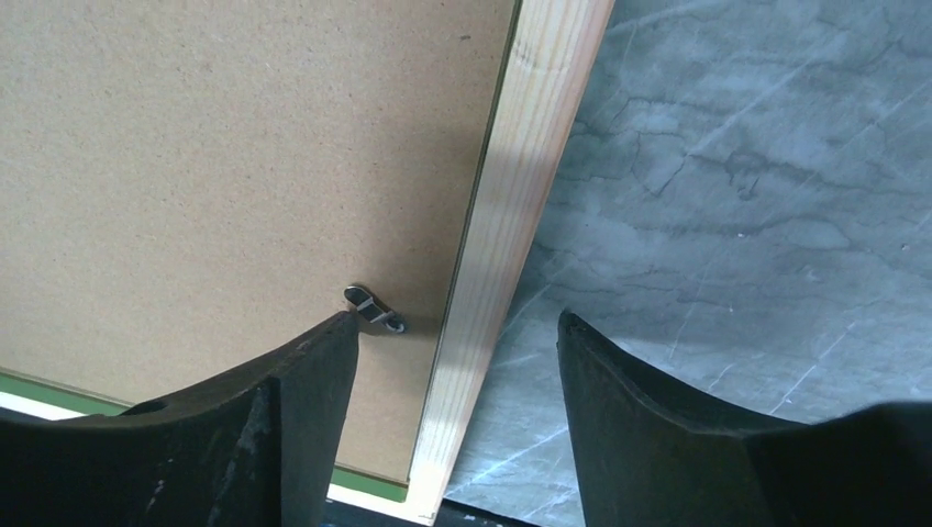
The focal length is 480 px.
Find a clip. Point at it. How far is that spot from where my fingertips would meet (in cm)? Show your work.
Where the fingertips would meet: pixel (456, 321), depth ≈ 14.9 cm
Clip: pixel (374, 306), depth ≈ 14.7 cm
Forward = object depth - fingertip depth = 14.7 - 14.9 = -0.2 cm
Right of the fingertips ≈ -2.5 cm
Down from the fingertips ≈ -0.5 cm
Distance = sqrt(forward^2 + right^2 + down^2) = sqrt((-0.2)^2 + (-2.5)^2 + (-0.5)^2) = 2.6 cm
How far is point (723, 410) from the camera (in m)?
0.074
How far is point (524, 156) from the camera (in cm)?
9.9
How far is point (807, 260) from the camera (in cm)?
12.4
